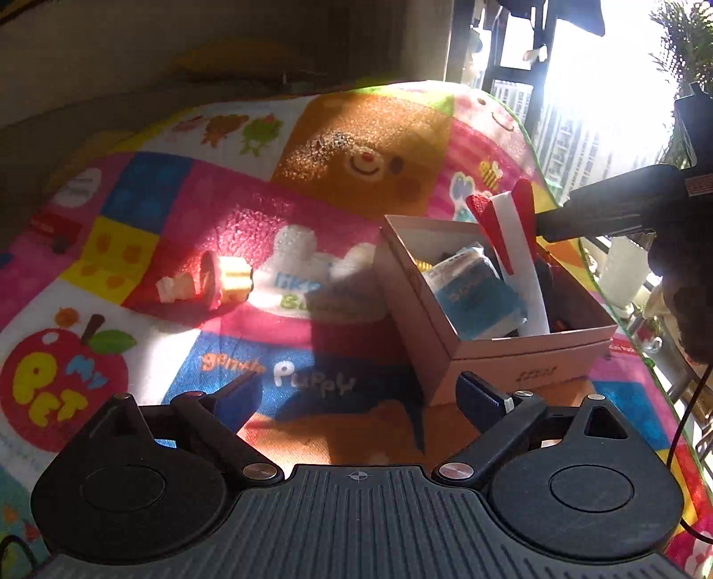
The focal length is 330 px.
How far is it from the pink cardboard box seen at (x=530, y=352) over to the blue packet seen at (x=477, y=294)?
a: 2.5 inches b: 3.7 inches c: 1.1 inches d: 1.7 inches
a
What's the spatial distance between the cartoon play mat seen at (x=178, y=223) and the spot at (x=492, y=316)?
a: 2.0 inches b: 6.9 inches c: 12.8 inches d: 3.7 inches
c
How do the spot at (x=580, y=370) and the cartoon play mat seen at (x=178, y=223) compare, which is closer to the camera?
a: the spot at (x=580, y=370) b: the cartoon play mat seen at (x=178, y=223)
a
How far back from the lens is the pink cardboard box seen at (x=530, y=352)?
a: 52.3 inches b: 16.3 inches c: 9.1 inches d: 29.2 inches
c
